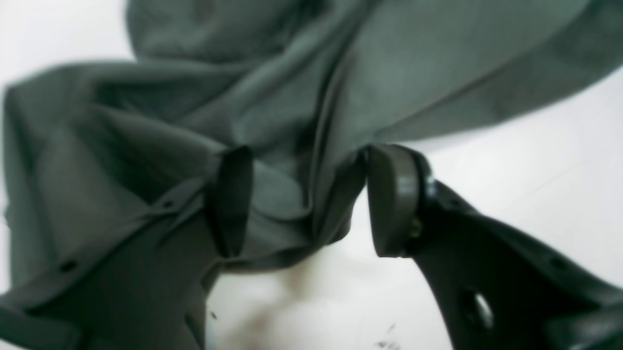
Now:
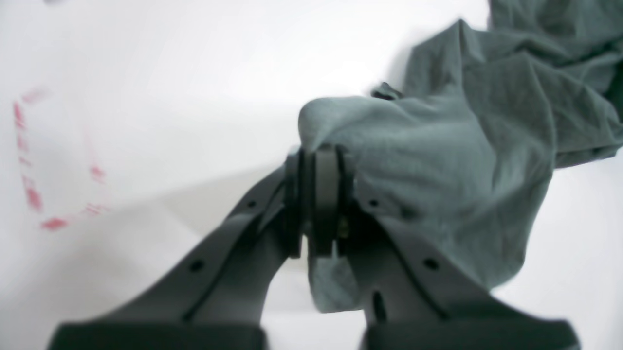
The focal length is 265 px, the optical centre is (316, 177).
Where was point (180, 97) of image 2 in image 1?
out of view
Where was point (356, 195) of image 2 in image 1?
on the gripper
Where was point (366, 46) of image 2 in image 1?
out of view
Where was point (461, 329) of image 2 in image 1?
on the gripper
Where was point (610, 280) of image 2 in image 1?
[573, 173]
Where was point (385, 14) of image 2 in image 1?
out of view
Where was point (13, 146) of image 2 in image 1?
out of view
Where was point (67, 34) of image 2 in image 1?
out of view
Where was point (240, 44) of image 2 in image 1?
out of view
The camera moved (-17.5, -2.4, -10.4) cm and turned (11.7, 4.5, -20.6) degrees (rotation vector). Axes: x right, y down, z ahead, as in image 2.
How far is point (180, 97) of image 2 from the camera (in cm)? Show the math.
Match in image 1: out of view, so can't triangulate
Depth ≈ 30.8 cm
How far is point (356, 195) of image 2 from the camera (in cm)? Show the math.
Match in image 1: it moves with the camera, so can't triangulate
Depth ≈ 9.3 cm
